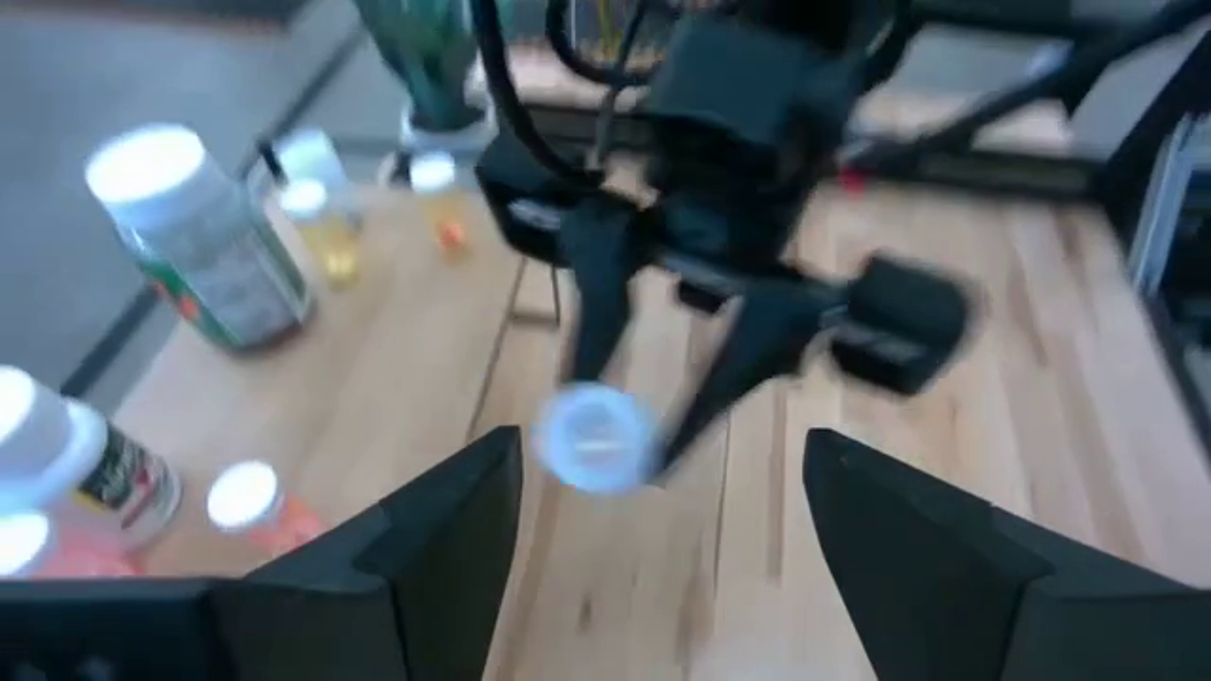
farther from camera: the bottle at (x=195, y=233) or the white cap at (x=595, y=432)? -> The bottle.
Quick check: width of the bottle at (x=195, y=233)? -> 0.061 m.
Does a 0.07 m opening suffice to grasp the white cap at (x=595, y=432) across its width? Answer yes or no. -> Yes.
